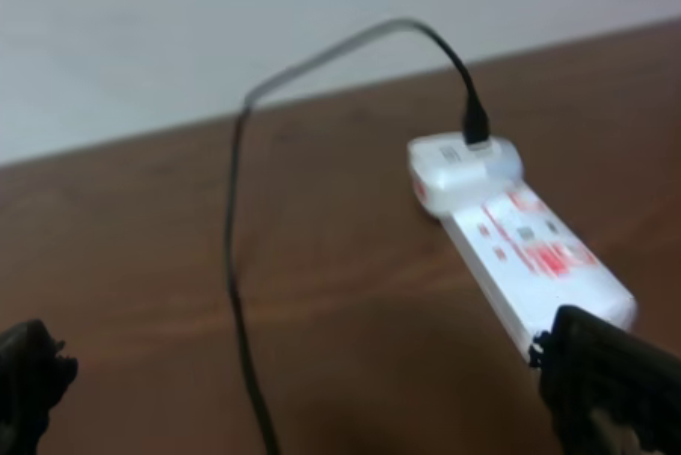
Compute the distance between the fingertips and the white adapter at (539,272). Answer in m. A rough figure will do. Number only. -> 0.23
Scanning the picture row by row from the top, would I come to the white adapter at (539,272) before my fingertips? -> yes
